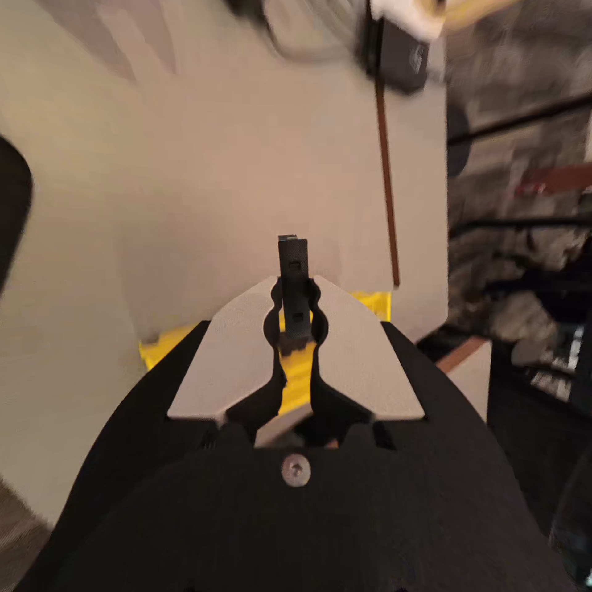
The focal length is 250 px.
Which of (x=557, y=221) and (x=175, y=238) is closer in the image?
(x=175, y=238)

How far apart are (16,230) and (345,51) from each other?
0.433 metres

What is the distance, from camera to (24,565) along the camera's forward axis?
35.22 inches

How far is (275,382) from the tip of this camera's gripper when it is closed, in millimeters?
80

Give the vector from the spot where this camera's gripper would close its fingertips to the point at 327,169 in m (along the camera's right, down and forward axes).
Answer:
(0.046, -0.176, 0.219)

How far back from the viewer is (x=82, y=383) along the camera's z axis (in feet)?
0.877

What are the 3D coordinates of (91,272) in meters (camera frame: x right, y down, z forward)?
(-0.208, -0.024, 0.252)

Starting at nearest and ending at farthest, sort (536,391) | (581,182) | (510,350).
(536,391) < (510,350) < (581,182)

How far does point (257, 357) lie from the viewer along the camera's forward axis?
0.260ft

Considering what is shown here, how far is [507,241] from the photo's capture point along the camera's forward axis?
2.095 m

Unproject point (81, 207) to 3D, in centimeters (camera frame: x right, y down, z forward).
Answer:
(-20.6, -8.5, 23.9)

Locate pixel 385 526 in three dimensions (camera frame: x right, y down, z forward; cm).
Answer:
(1.5, 3.9, 4.2)

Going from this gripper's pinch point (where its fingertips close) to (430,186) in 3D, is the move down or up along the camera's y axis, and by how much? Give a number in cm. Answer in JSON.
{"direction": "up", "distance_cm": 20.3}

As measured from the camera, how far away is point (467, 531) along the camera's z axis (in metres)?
0.042

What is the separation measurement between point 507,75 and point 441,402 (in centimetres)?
255.9

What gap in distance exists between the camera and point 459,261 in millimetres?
1797

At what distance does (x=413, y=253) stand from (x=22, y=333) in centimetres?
57.0

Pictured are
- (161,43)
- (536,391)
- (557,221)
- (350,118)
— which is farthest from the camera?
(557,221)

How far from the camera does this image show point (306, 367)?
0.349 meters

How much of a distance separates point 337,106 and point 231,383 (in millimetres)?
410

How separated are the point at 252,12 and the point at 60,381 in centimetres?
44.9

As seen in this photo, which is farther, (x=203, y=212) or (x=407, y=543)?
(x=203, y=212)

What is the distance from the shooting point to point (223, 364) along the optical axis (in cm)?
7.7

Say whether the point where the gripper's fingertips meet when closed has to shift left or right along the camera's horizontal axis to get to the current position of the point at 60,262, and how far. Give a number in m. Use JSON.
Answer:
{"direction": "left", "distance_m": 0.227}

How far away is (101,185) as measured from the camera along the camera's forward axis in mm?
243

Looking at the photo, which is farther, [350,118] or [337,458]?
[350,118]

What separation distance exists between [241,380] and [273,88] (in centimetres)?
36.2
